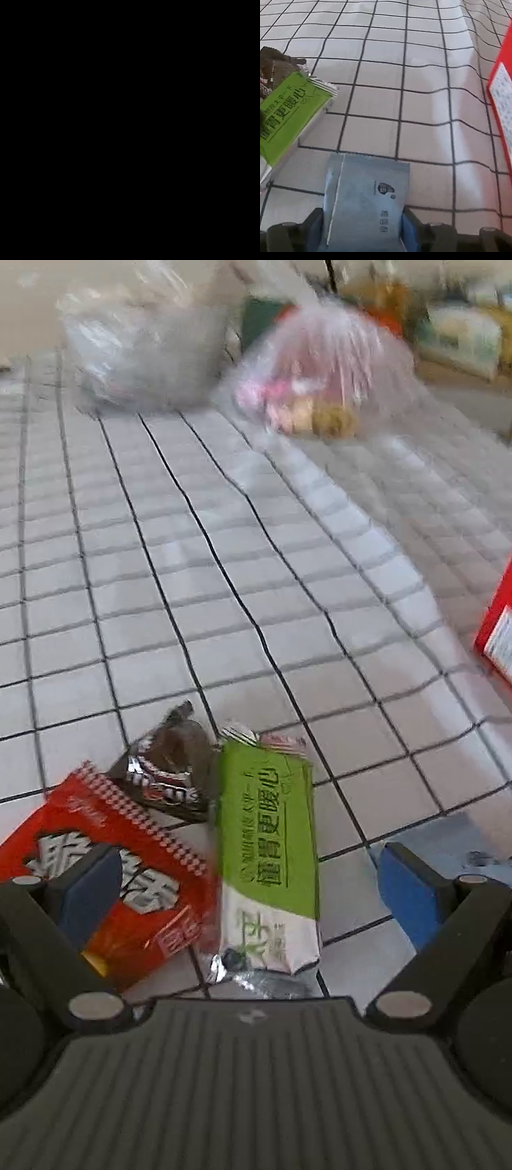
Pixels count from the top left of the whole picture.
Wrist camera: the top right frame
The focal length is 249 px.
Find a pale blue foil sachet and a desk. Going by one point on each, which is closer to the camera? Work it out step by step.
Pale blue foil sachet: pixel (368, 205), depth ≈ 12.2 cm
Desk: pixel (385, 62), depth ≈ 25.4 cm
Compare the depths: 12.2 < 25.4
Answer: pale blue foil sachet
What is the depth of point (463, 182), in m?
0.180
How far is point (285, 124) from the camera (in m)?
0.190
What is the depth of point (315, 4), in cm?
33.4
